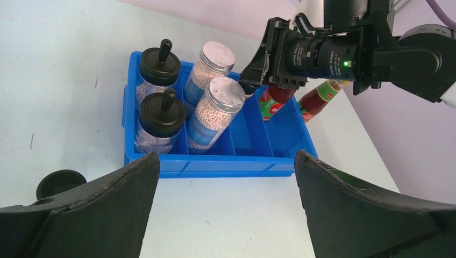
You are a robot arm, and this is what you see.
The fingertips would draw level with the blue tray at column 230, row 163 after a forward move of 11.6 cm.
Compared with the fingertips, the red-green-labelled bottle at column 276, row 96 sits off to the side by 9.8 cm to the right.
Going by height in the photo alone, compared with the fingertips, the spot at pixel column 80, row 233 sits lower.
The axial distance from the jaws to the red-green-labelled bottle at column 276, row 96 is 27.1 cm.
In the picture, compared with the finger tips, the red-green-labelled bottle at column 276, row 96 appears higher.
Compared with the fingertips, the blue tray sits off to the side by 0.4 cm to the right.
